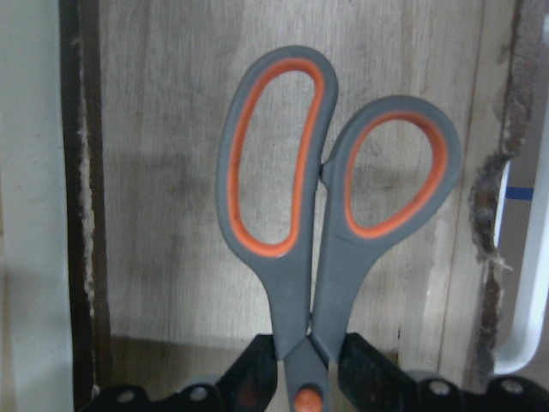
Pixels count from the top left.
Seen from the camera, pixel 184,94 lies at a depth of 8.6in.
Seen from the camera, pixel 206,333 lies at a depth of 9.4in.
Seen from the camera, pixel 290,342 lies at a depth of 5.9in.
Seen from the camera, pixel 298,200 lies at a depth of 5.6in.
